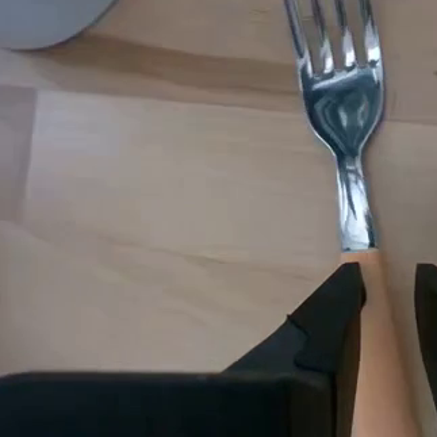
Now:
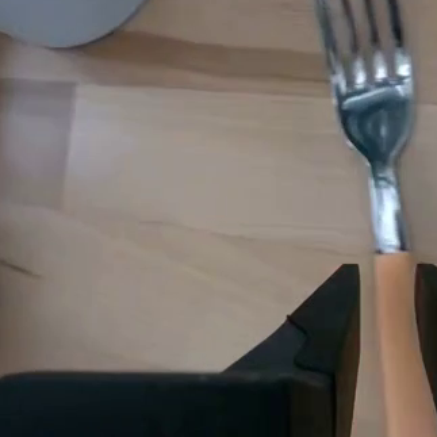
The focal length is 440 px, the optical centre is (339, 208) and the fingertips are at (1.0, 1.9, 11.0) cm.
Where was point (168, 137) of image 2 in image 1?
[133, 148]
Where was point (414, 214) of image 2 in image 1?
[386, 225]
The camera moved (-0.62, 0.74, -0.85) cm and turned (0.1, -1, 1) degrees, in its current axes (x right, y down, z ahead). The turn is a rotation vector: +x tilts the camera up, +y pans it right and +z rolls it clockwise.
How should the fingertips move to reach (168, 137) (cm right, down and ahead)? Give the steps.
Match in image 1: (133, 148)
Lens distortion: small
Without the rotation = (133, 148) rotated by (-0.1, 1, -1) degrees = (141, 153)
Parallax in x = 141 - 168 = -27 px
Pixels from centre = 141 - 339 = -198 px
Depth = (focal length × move right - pixels from centre × move ahead) / parallax = (440 × (-0.62) - (-198) × (-0.85)) / (-27) = (-272.8 - 168.3) / (-27) = -441.1 / (-27) = 16.3 cm
Right of the camera = (x - centre x) × depth / focal length = (168 - 339) × 16.3 / 440 = -6.3 cm
Down from the camera = (y - centre y) × depth / focal length = (137 - 208) × 16.3 / 440 = -2.6 cm
From the fingertips = (right, down, depth) - fingertips = (-6.3, -2.6, 16.3) - (1.0, 1.9, 11.0) = (-7.3, -4.5, 5.3) cm
Would closing now pinch that exact spot? no
